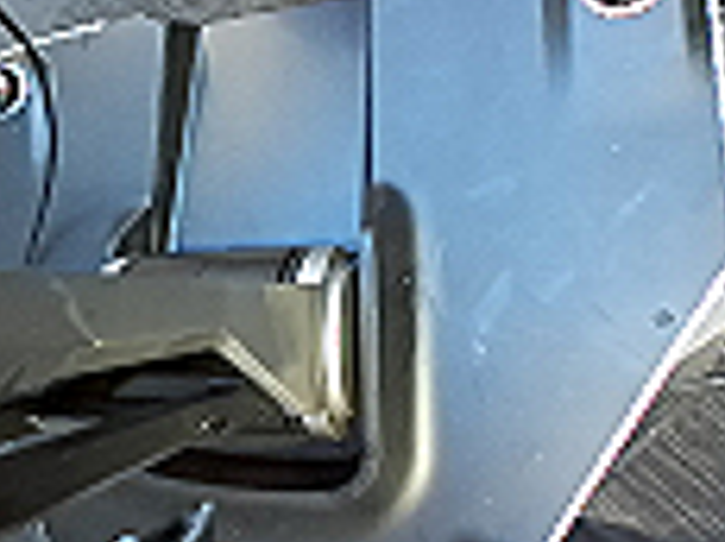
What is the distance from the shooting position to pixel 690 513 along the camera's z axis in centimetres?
61.0

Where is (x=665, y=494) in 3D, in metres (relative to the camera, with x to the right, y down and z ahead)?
(0.314, 0.235, 0.615)

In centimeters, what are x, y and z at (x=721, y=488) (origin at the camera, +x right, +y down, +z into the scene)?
(36.3, 22.2, 60.5)

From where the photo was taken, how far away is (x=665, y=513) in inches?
24.17

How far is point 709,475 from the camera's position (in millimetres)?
609

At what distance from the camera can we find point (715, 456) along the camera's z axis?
1.998ft

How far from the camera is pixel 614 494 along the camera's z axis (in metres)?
0.625

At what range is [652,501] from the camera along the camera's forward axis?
617mm

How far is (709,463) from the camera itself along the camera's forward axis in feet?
1.999

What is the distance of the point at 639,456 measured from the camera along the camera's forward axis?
622mm

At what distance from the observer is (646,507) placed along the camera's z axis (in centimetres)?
61.8
